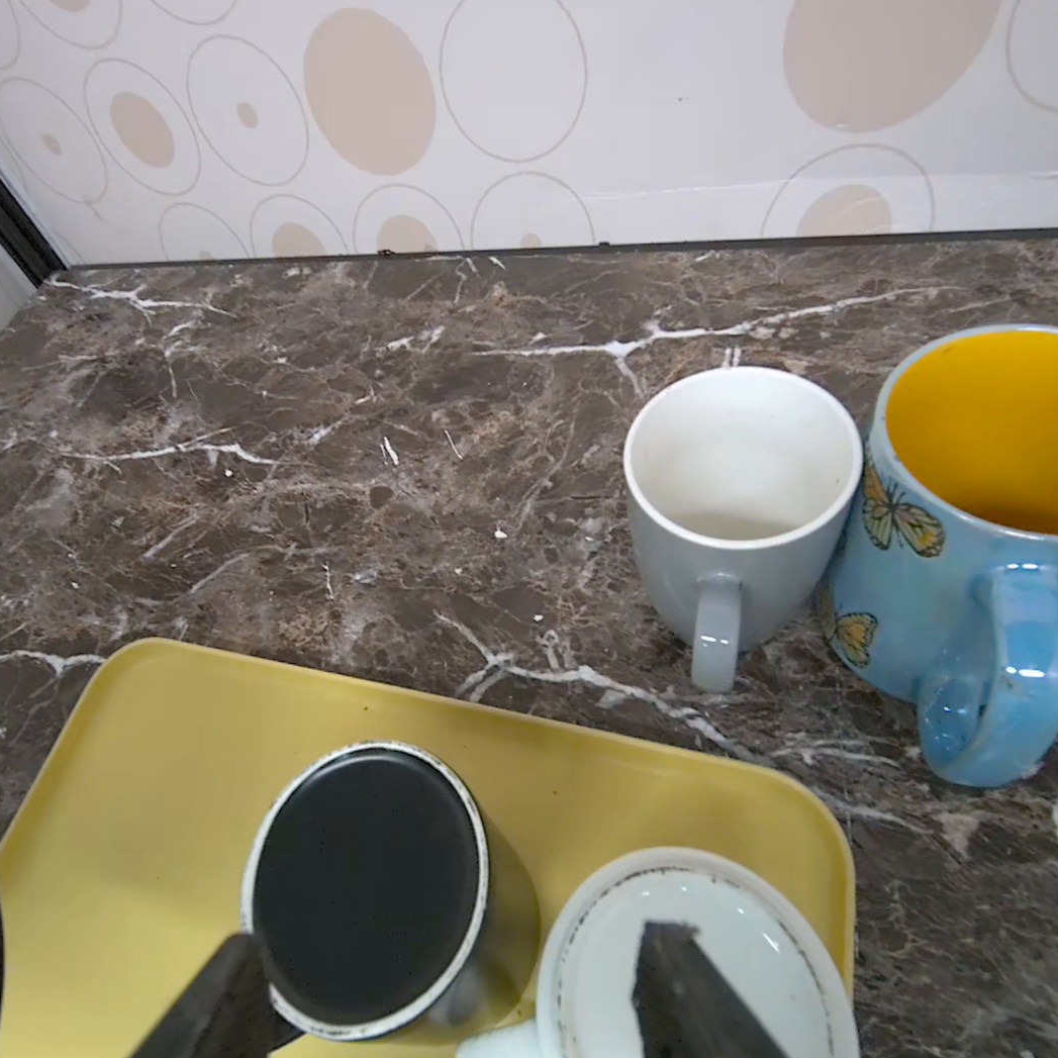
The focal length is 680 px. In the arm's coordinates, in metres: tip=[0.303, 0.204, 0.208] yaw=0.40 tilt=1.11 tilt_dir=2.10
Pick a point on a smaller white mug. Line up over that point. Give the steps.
Smaller white mug: pixel (598, 983)
Where the gripper would land: (556, 1026)
Offset right in the image ≈ 0.012 m
Offset up in the image ≈ 0.009 m
Image right, in the arm's axes = (cos(yaw), sin(yaw)) = (cos(0.40), sin(0.40)) = (0.921, 0.389)
Image up, in the arm's axes = (-sin(yaw), cos(yaw)) = (-0.389, 0.921)
Move = offset right × image right + offset up × image up = 0.012 × (0.921, 0.389) + 0.009 × (-0.389, 0.921) = (0.008, 0.013) m
Goal = tip + move = (0.303, 0.204) + (0.008, 0.013) = (0.311, 0.217) m
Length of the move = √(0.008² + 0.013²) = 0.015 m
Lined up to begin with (within 0.02 m)? 0.015 < 0.02, so yes
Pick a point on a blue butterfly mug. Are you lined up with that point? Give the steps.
Blue butterfly mug: pixel (996, 564)
Where the gripper would land: (556, 1026)
Offset right in the image ≈ 0.144 m
Offset up in the image ≈ 0.103 m
Image right, in the arm's axes = (cos(yaw), sin(yaw)) = (cos(0.40), sin(0.40)) = (0.921, 0.389)
Image up, in the arm's axes = (-sin(yaw), cos(yaw)) = (-0.389, 0.921)
Move = offset right × image right + offset up × image up = 0.144 × (0.921, 0.389) + 0.103 × (-0.389, 0.921) = (0.093, 0.151) m
Goal = tip + move = (0.303, 0.204) + (0.093, 0.151) = (0.396, 0.355) m
Length of the move = √(0.093² + 0.151²) = 0.177 m
Lined up (within 0.02 m)? 0.177 ≥ 0.02, so no
